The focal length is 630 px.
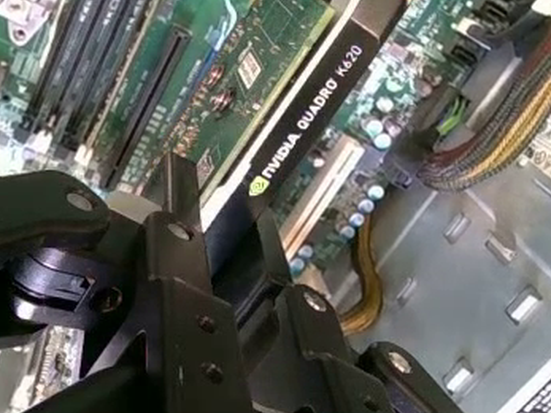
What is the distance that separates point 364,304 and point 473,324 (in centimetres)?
5.9

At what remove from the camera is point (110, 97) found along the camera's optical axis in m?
0.303

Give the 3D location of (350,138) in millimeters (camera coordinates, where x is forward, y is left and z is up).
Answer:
(325, -36, 33)

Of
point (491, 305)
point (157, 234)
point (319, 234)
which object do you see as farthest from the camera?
point (319, 234)

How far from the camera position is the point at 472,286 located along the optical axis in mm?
275

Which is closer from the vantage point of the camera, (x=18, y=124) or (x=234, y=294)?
(x=234, y=294)

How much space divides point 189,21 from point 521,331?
193 mm

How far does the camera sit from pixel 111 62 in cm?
29.6

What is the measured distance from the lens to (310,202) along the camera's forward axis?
0.333 metres

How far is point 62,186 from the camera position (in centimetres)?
10.9

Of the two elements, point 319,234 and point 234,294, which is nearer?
point 234,294

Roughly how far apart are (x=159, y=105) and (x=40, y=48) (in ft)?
0.207

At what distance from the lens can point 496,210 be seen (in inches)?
11.11

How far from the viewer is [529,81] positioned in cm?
25.5

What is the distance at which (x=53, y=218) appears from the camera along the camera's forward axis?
0.099m

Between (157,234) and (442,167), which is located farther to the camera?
(442,167)

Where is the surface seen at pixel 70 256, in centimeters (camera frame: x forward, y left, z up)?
(10.4, 3.5, -0.9)

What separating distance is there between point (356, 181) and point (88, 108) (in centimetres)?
14.5

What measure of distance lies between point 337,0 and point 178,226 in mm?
55

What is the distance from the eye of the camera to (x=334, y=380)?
0.097 m

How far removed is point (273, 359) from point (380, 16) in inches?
2.72

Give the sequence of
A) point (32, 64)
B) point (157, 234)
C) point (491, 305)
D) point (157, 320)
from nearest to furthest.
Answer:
point (157, 320) → point (157, 234) → point (491, 305) → point (32, 64)

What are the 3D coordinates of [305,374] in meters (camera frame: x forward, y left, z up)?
(0.103, -0.005, -0.027)
